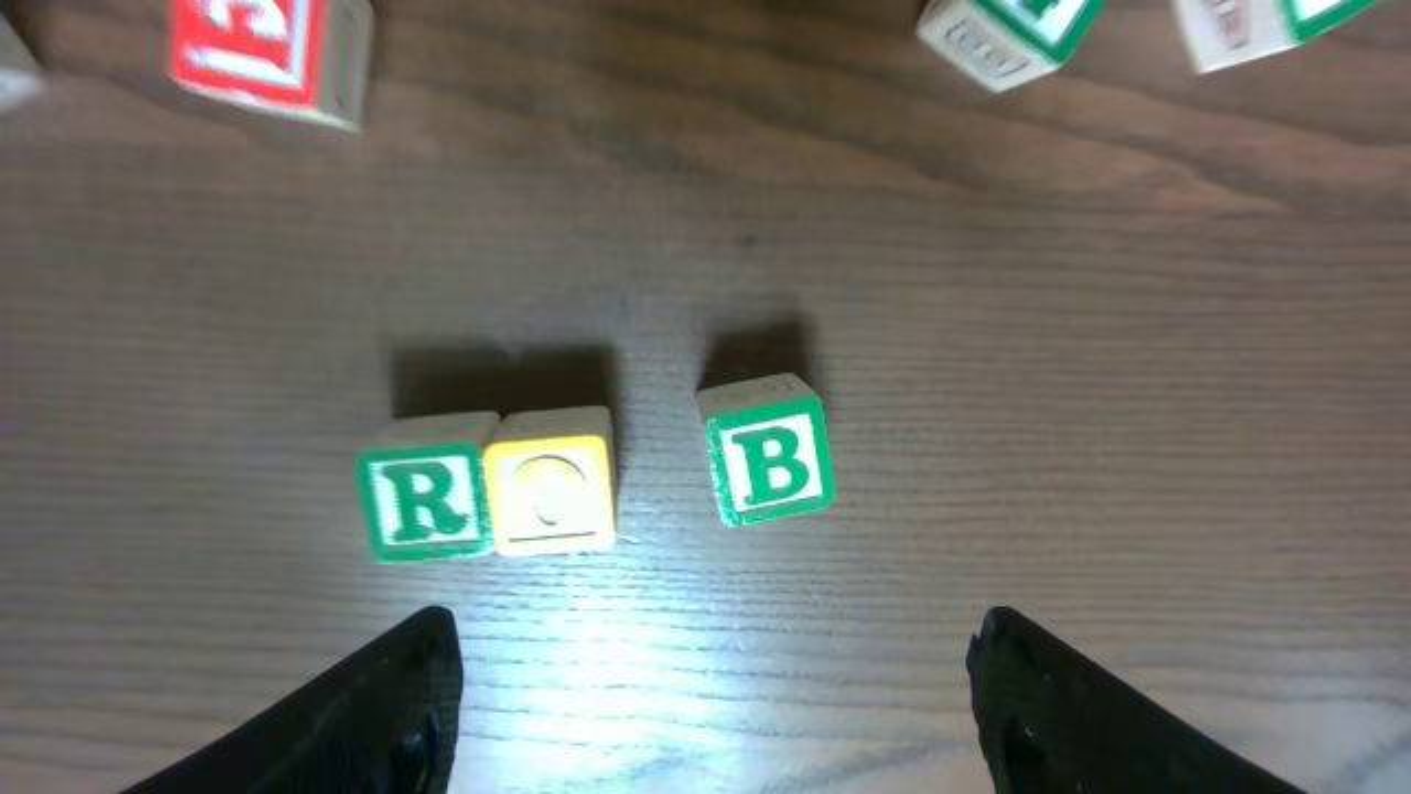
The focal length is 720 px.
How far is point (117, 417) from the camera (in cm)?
19.1
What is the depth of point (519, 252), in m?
0.19
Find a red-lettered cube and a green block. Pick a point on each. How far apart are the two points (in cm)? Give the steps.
Red-lettered cube: pixel (272, 56), depth ≈ 14.9 cm
Green block: pixel (761, 415), depth ≈ 17.8 cm
Gap in the image plane ≈ 13.0 cm
Depth gap = 17.8 - 14.9 = 2.9 cm
Distance = √(gap in the image plane² + depth gap²) = √(13.0² + 2.9²) = 13.3 cm
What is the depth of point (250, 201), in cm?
18.3
